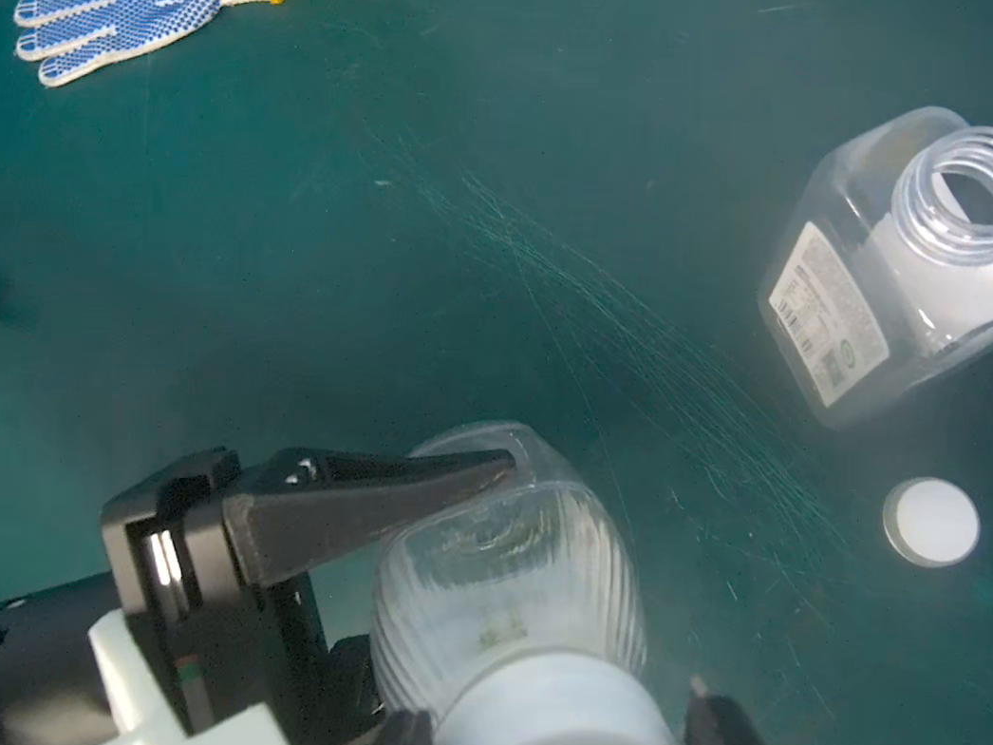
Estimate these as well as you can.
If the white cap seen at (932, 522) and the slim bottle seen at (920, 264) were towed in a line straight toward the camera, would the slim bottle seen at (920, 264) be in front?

yes

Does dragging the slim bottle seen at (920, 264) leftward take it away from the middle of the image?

no

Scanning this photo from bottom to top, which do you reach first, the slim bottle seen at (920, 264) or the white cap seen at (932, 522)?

the white cap

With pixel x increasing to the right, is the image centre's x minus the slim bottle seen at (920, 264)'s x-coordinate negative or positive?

negative

